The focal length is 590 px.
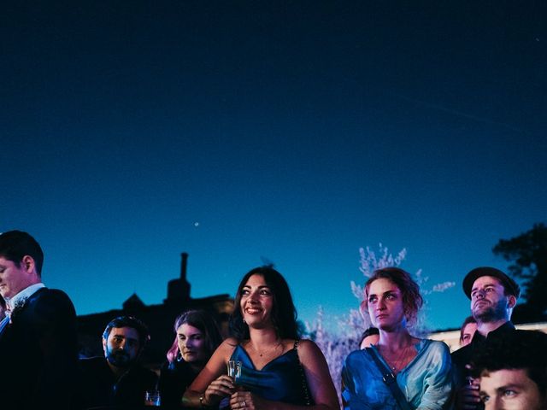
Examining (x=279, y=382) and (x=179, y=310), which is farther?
(x=179, y=310)

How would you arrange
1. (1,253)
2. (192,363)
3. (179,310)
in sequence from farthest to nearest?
(179,310)
(192,363)
(1,253)

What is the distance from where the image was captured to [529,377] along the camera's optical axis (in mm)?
2865

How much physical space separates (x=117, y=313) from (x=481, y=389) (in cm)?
3333

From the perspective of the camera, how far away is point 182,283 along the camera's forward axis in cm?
3519

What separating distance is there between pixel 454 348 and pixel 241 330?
14106 millimetres

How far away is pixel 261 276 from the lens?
166 inches

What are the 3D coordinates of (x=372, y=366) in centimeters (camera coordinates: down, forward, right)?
(110, 399, 67)

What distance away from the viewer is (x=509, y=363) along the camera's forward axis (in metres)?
2.93

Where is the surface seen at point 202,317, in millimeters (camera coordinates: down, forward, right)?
(1086, 5672, -690)

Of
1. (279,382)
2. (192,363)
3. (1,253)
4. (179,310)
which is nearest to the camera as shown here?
(279,382)

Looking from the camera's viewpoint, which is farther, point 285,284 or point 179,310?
point 179,310

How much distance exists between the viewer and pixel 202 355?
18.1 ft

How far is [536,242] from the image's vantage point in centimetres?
3378

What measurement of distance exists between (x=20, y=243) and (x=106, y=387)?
171cm

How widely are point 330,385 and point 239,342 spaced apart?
0.73 meters

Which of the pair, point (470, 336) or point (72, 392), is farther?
point (470, 336)

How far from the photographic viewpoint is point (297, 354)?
3.88 metres

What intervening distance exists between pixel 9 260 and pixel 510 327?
413 centimetres

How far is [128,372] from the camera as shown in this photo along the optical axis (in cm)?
563

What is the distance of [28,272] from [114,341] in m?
1.33

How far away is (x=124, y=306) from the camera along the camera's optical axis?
117 feet

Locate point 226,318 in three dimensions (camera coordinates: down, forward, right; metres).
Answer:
(6.04, 31.30, -2.53)
